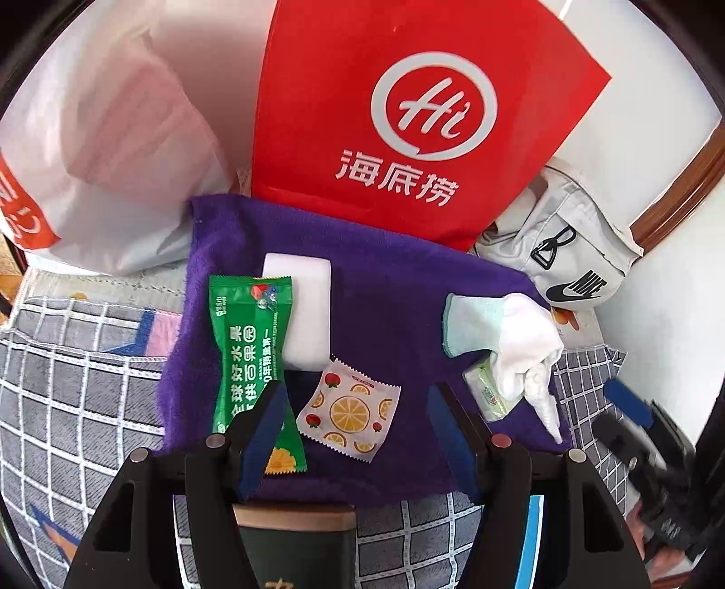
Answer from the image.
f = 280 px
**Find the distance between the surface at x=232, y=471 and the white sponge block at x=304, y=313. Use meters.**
0.127 meters

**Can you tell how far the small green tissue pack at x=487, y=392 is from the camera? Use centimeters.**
21.1 centimeters

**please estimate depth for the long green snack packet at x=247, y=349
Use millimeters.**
156 millimeters

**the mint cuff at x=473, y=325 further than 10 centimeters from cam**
yes

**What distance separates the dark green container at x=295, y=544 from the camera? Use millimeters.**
97 millimeters

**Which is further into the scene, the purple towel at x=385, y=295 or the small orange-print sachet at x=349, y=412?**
the purple towel

